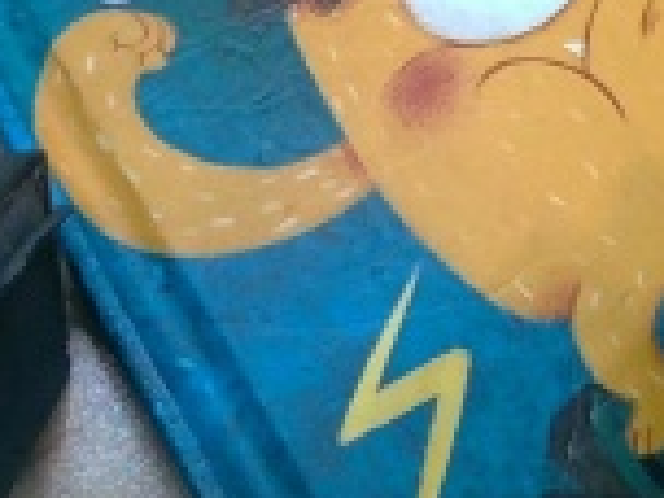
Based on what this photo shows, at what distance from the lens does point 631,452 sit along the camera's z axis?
0.10 meters

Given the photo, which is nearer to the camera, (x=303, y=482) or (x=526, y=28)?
(x=303, y=482)

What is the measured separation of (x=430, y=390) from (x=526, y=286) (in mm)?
17

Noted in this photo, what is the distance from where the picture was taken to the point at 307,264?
10.4cm

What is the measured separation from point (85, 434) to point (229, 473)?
0.02 m

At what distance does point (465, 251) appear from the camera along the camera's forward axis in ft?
0.35

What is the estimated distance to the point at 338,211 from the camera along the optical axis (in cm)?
10.7

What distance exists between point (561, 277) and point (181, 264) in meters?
0.04

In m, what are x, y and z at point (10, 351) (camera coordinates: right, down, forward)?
(-0.027, 0.009, 0.080)

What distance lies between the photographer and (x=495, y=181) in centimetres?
11.2

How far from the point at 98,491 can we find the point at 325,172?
0.139 feet

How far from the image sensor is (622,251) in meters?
0.11

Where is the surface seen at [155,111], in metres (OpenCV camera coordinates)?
(-0.020, -0.016, 0.109)

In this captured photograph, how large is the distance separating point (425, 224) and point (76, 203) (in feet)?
0.13

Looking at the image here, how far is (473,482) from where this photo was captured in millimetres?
96

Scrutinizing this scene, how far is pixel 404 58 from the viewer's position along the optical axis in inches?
4.64

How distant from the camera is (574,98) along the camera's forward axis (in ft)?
0.39

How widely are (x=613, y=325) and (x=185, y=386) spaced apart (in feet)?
0.16

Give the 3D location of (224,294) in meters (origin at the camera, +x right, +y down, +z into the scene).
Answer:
(-0.011, 0.005, 0.101)
